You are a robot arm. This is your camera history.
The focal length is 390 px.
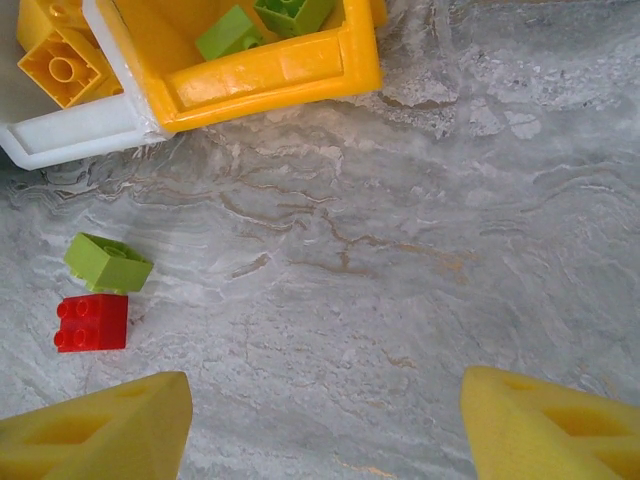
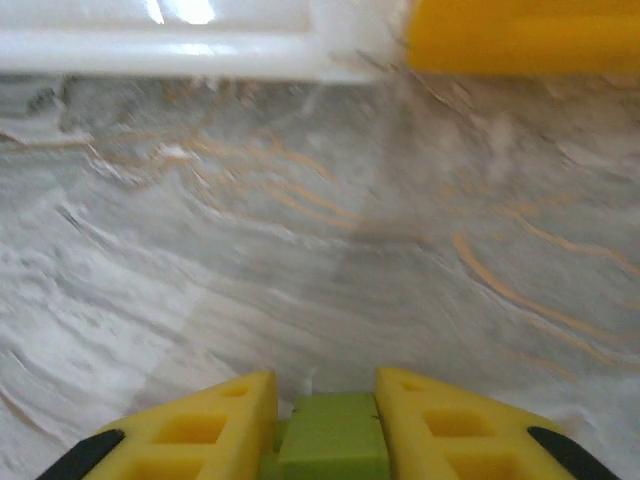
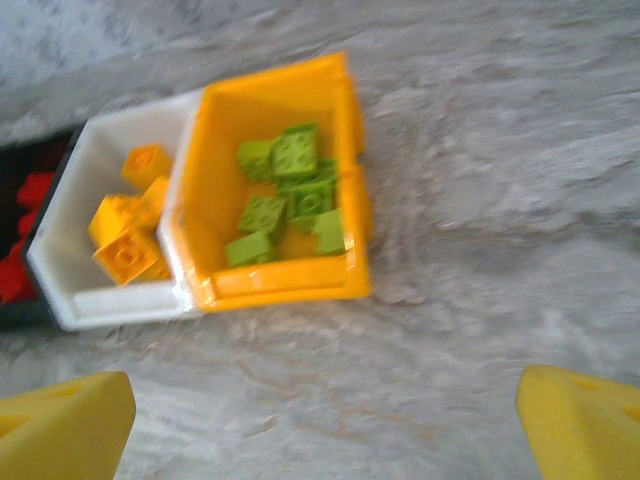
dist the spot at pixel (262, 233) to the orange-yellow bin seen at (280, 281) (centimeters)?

4.6

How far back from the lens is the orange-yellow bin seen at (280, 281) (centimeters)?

25.5

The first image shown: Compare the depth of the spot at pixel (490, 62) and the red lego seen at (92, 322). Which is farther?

red lego seen at (92, 322)

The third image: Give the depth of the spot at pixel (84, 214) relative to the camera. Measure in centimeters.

32.1

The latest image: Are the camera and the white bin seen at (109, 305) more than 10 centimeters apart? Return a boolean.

True

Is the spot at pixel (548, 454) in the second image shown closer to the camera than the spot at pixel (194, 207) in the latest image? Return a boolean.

True

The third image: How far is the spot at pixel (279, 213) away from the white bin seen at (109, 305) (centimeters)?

14.4

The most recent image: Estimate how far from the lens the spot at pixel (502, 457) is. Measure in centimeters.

20.7

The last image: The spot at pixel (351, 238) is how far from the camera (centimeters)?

23.3

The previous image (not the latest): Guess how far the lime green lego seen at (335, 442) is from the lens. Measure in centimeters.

7.0

